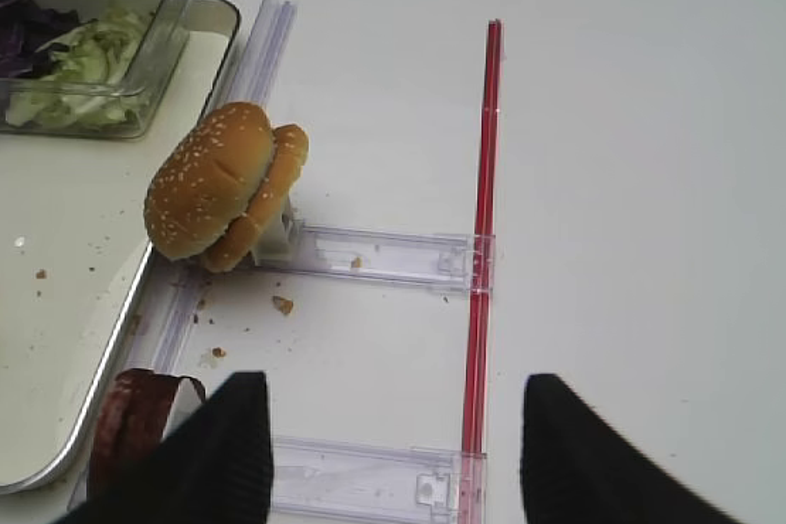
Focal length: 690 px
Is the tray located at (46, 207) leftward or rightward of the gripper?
Left
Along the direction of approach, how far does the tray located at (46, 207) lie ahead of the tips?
30.7 centimetres
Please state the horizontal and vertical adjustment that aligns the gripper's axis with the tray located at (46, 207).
Left by 21.4 centimetres, down by 6.8 centimetres
